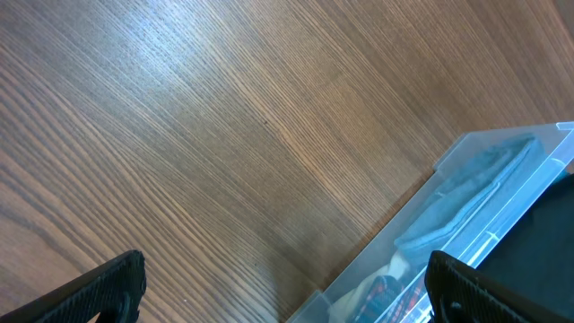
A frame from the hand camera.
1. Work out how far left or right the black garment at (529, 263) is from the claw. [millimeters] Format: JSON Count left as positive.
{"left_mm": -218}
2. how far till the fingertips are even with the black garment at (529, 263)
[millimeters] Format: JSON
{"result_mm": 123}
